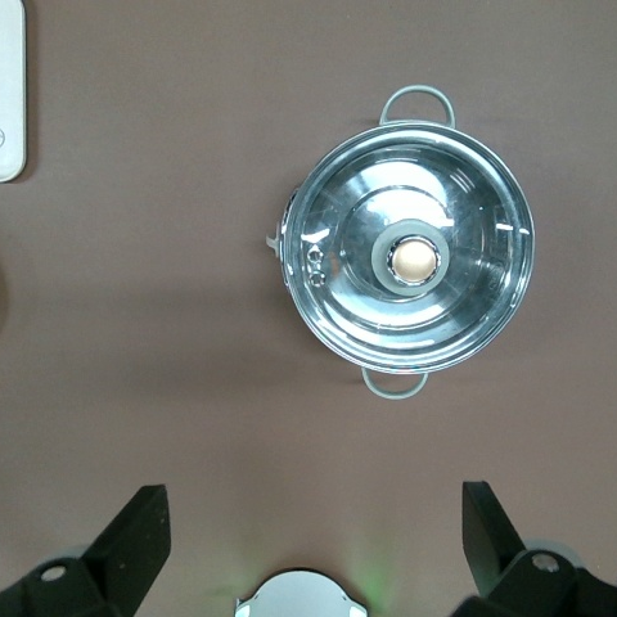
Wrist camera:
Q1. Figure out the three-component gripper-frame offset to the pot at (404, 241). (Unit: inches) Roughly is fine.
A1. It needs 2 in right, 3 in up and 11 in forward.

